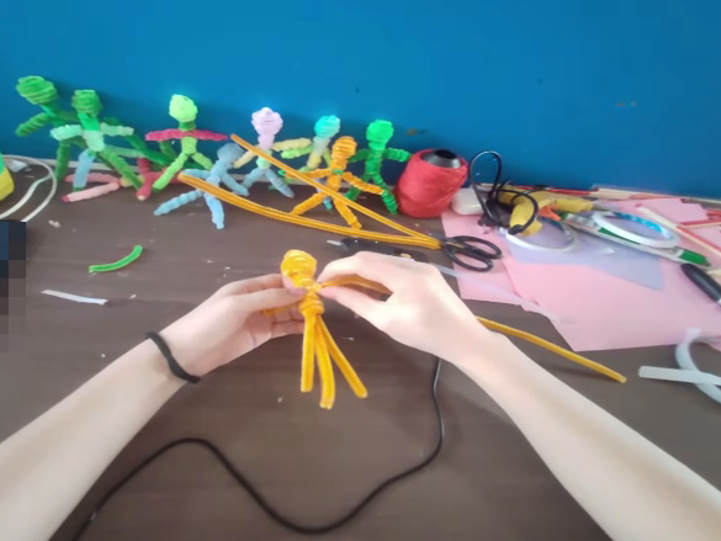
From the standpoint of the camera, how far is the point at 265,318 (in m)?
0.303

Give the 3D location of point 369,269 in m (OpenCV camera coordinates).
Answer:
(0.005, -0.001, 0.254)

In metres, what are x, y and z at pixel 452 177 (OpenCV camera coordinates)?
(0.096, -0.130, 0.415)

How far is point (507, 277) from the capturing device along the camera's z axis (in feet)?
1.409

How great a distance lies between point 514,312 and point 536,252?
11.2 centimetres

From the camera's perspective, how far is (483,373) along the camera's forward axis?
0.272 metres

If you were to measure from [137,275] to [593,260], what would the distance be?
0.478 meters

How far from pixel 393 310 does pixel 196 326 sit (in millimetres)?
127

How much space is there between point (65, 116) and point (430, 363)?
0.457 metres

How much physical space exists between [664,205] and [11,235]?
742 millimetres

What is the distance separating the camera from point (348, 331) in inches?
13.41

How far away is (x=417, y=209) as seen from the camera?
0.457m

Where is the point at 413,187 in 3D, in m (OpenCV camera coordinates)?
(0.059, -0.124, 0.439)

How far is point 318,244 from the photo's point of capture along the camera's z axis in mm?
395

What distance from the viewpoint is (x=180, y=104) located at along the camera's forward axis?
337 mm

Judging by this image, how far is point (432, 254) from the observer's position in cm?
42.4

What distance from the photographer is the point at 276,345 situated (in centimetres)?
31.9

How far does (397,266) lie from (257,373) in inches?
6.02
